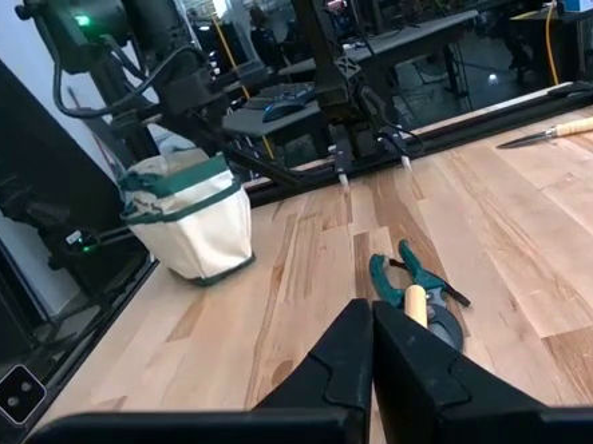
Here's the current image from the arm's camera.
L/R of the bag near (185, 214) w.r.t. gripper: Left.
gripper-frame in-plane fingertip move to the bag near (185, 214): Left: 0.181 m, then down: 0.090 m.
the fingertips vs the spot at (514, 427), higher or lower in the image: Higher.
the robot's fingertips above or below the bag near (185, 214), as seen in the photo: Below.
